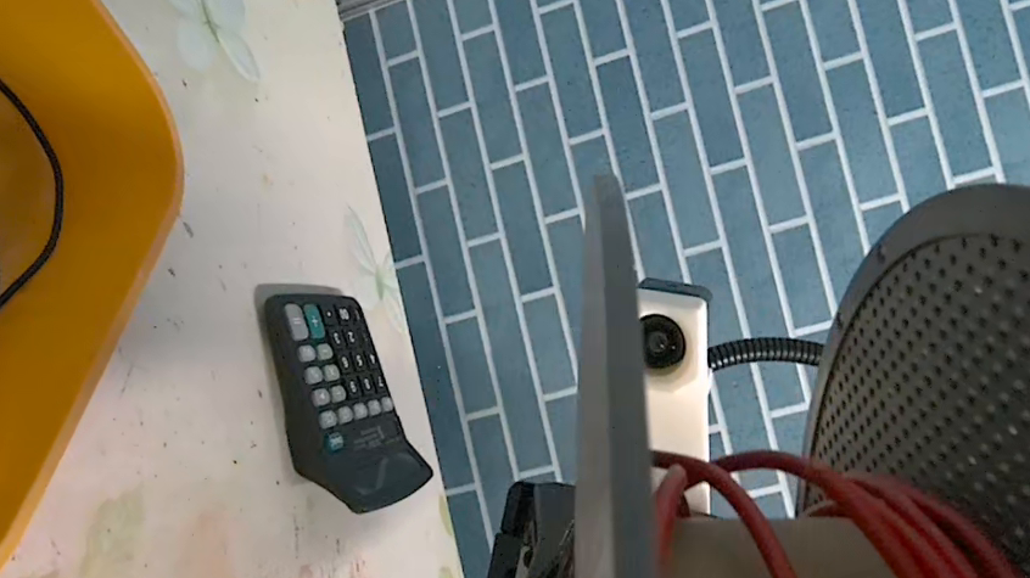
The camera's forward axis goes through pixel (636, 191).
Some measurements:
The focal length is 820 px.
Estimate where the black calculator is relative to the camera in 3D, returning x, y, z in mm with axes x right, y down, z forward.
(-175, 101, 542)
